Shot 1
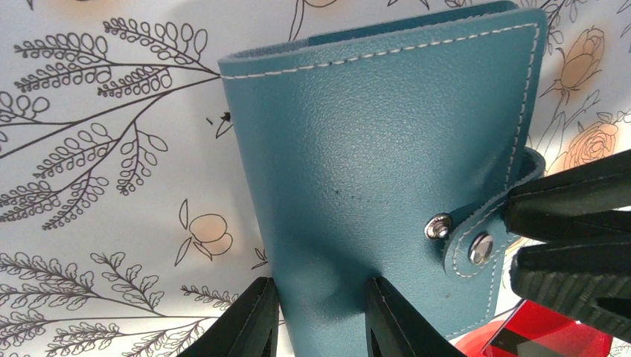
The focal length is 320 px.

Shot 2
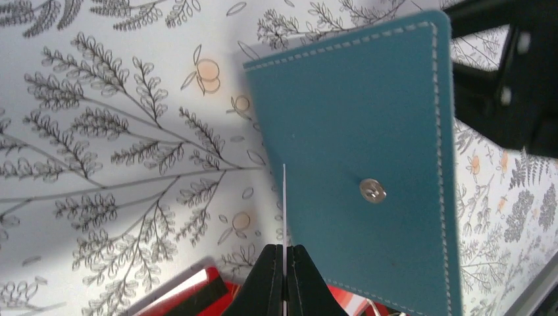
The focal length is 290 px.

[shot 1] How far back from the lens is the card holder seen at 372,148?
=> ~73 millimetres.
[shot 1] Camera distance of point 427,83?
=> ~69 millimetres.
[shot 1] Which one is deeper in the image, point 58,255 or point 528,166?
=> Point 528,166.
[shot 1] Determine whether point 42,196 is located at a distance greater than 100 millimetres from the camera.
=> No.
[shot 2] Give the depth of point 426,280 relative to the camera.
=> ~96 millimetres.
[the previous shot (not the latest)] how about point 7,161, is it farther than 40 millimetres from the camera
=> Yes.
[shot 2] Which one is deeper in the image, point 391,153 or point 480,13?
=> Point 480,13.
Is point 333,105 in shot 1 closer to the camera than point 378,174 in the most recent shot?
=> Yes.
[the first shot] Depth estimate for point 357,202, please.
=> ~78 millimetres.
